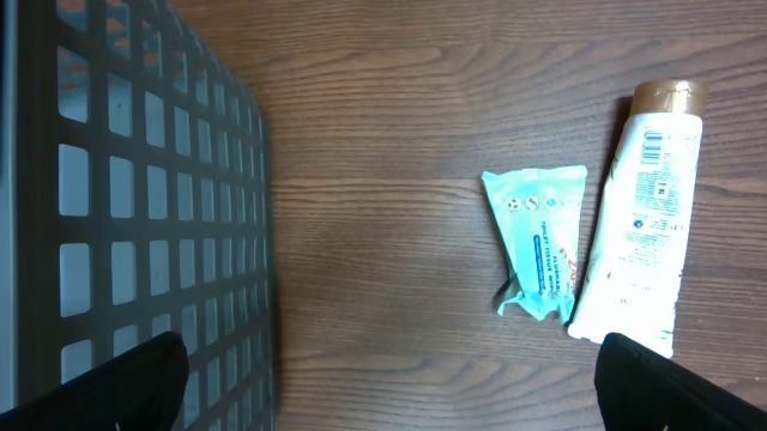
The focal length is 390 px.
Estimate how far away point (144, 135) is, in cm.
18.1
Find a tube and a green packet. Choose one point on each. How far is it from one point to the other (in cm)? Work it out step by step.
Tube: at (627, 305), depth ~ 30.6 cm
Green packet: at (533, 195), depth ~ 31.5 cm
Offset in the image plane ~ 11.3 cm
Depth offset = 31.5 - 30.6 = 0.9 cm
Distance = sqrt(offset in the image plane**2 + depth offset**2) = sqrt(11.3**2 + 0.9**2) = 11.3 cm
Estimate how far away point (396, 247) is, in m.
0.36
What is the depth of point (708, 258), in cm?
32.0
